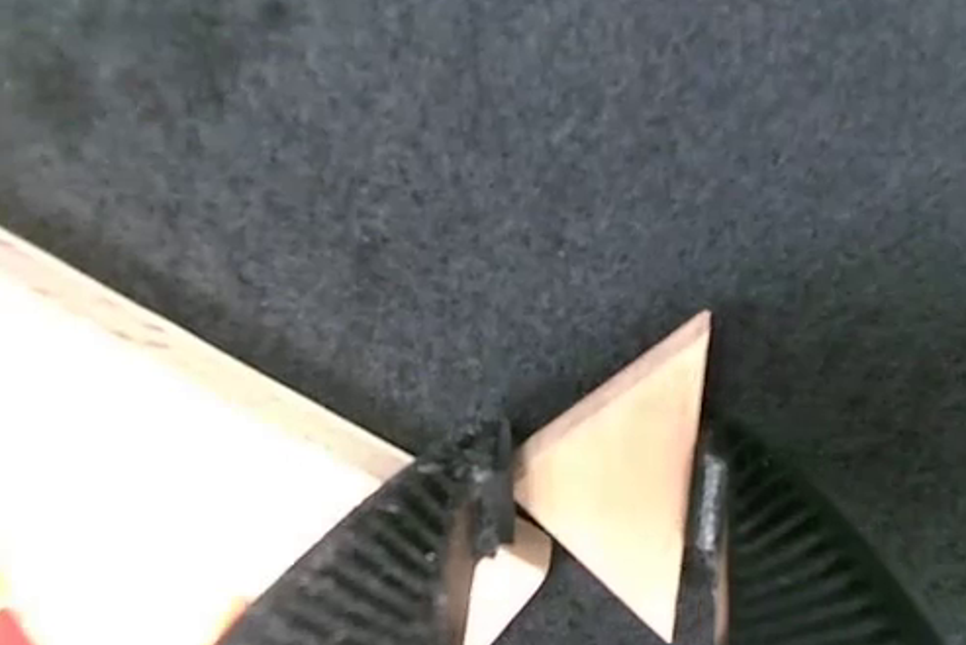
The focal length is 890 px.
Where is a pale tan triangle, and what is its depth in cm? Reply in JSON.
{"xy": [624, 471], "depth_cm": 12.2}
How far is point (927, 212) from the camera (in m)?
0.11
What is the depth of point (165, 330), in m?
0.12
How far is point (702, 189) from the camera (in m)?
0.11
